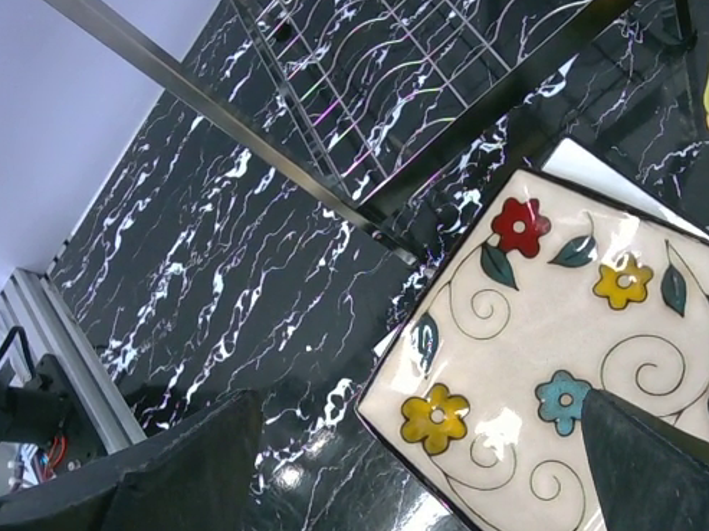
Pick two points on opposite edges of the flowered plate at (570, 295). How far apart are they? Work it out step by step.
Actual span ≈ 20.9 cm
Opposite edges: (467, 521), (683, 233)
Apparent span = √((683 − 467)² + (521 − 233)²) = 360 px
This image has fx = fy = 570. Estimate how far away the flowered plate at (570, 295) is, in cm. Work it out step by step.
Distance from the camera = focal length × actual span / apparent span = 570 × 20.9 / 360 = 33.1 cm
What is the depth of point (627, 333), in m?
0.330
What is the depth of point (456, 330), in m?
0.384
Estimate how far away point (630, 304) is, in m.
0.334
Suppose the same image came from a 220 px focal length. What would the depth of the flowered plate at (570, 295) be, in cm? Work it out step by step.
Distance from the camera = focal length × actual span / apparent span = 220 × 20.9 / 360 = 12.8 cm
